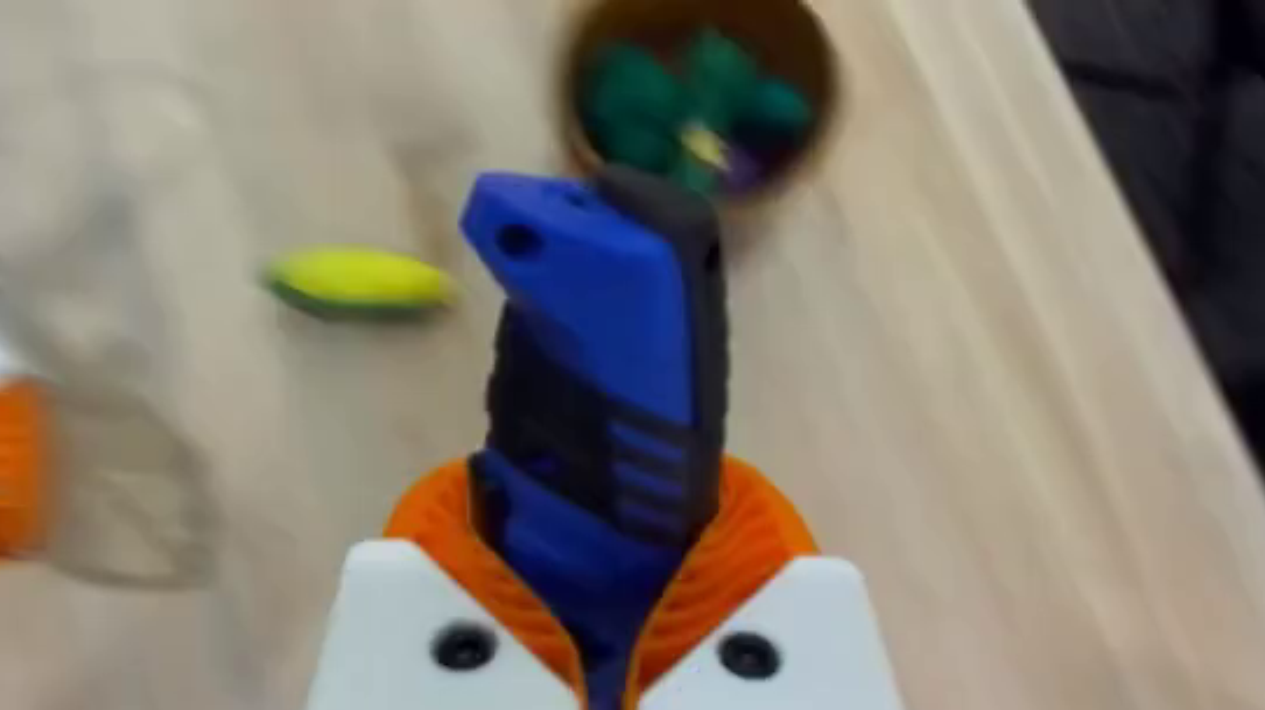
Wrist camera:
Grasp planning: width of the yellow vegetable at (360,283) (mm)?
37
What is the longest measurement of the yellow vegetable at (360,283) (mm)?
96
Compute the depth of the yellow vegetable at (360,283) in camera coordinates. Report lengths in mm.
439
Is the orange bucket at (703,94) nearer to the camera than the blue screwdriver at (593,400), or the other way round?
blue screwdriver
